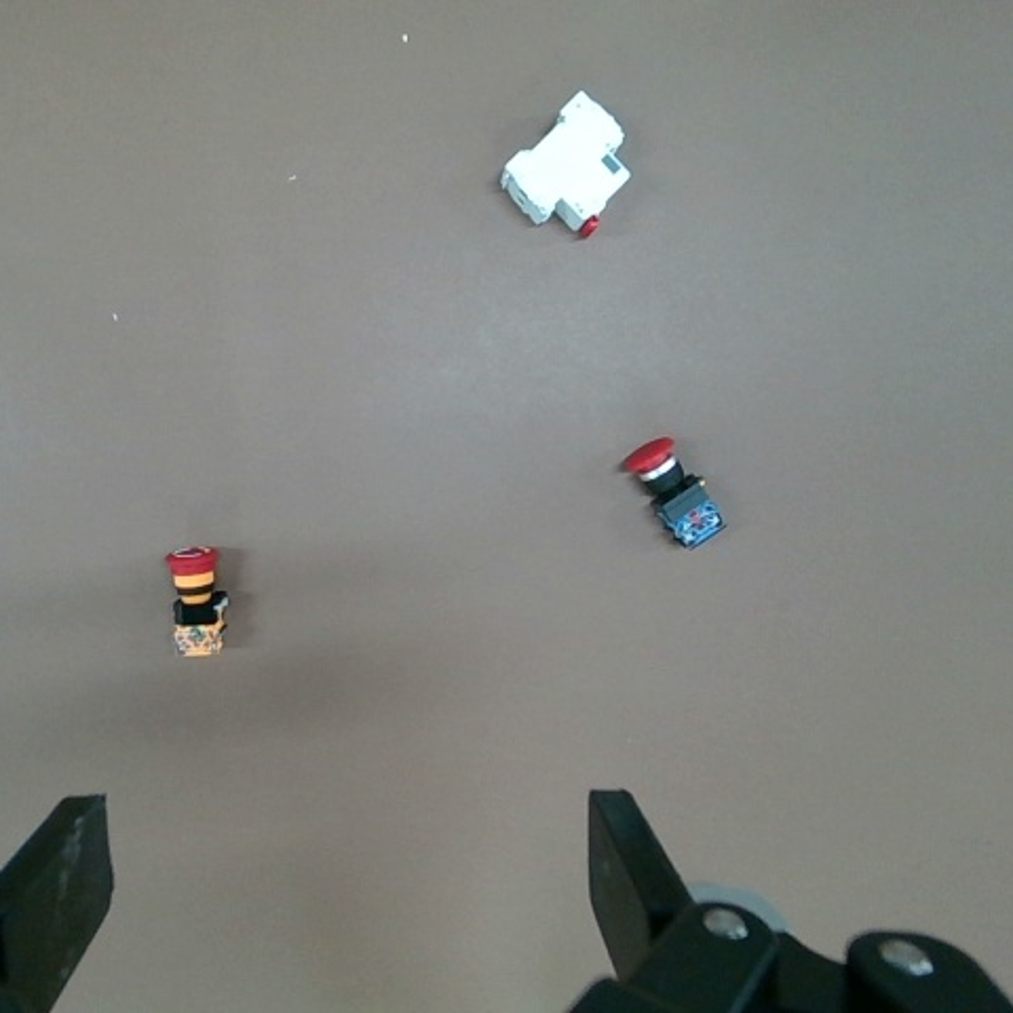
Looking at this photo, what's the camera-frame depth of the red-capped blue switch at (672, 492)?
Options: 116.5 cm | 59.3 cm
59.3 cm
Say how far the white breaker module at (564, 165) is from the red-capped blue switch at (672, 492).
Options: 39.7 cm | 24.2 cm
24.2 cm
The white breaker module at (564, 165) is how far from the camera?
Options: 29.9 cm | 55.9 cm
55.9 cm
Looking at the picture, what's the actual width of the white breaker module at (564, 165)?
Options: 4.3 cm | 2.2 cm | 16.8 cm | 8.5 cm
8.5 cm
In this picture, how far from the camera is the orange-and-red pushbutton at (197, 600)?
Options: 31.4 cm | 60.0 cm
60.0 cm
